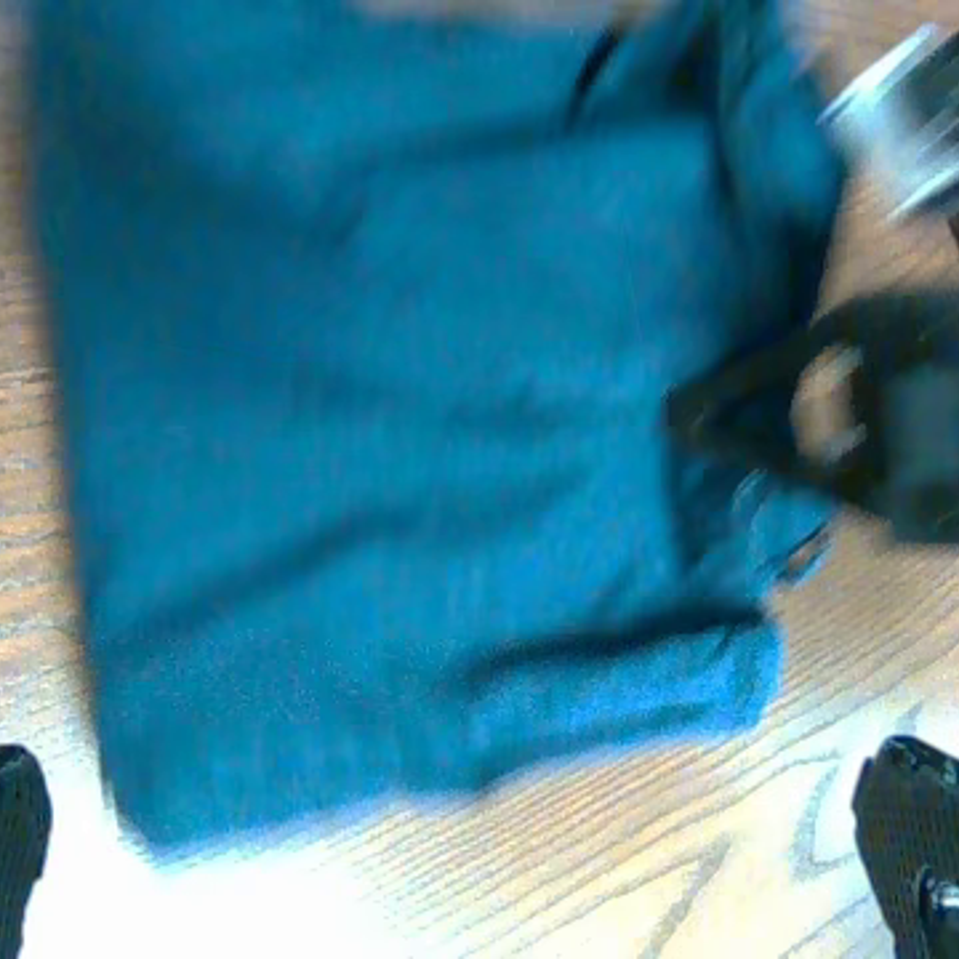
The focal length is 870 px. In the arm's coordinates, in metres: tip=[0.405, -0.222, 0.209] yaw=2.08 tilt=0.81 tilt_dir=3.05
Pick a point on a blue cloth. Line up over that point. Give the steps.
Blue cloth: pixel (398, 278)
Where the gripper would land: (113, 688)
Offset right in the image ~ 0.095 m
Offset up in the image ~ 0.158 m
Image right, in the arm's axes = (cos(yaw), sin(yaw)) = (cos(2.08), sin(2.08)) = (-0.487, 0.873)
Image up, in the arm's axes = (-sin(yaw), cos(yaw)) = (-0.873, -0.487)
Move = offset right * image right + offset up * image up = 0.095 * (-0.487, 0.873) + 0.158 * (-0.873, -0.487) = (-0.184, 0.006) m
Target = tip + move = (0.405, -0.222) + (-0.184, 0.006) = (0.221, -0.216) m
Length of the move = sqrt((-0.184)**2 + 0.006**2) = 0.184 m
Already lined up (within 0.02 m)? 0.184 >= 0.02, so no
